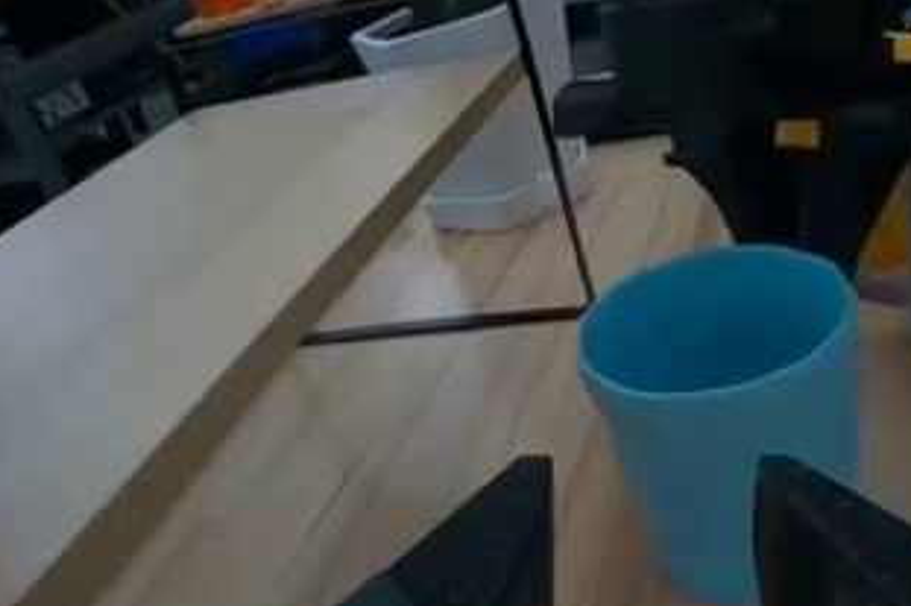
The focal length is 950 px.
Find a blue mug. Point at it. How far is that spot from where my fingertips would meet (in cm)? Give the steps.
Where the fingertips would meet: at (671, 509), depth ≈ 11.0 cm
Blue mug: at (716, 338), depth ≈ 33.9 cm
Ahead = object depth - fingertip depth = 33.9 - 11.0 = 22.9 cm
Right of the fingertips ≈ 3.7 cm
Down from the fingertips ≈ -2.1 cm
Distance = √(ahead² + right² + down²) = √(22.9² + 3.7² + (-2.1)²) = 23.3 cm
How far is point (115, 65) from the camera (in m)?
3.495
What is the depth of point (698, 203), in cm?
60.2
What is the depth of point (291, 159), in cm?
38.5
